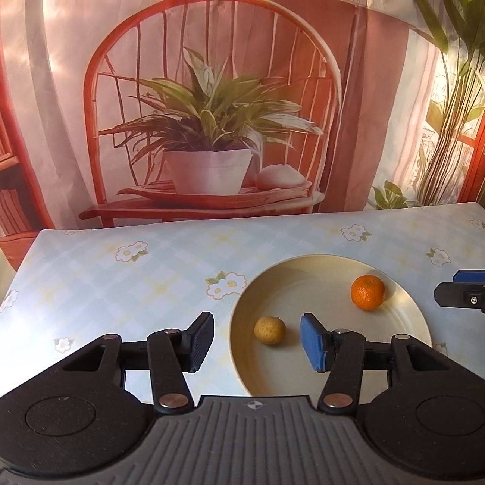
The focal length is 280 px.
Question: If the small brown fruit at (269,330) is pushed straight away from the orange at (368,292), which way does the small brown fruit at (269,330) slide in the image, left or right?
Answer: left

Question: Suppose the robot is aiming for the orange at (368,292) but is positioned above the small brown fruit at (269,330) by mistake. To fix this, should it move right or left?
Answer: right

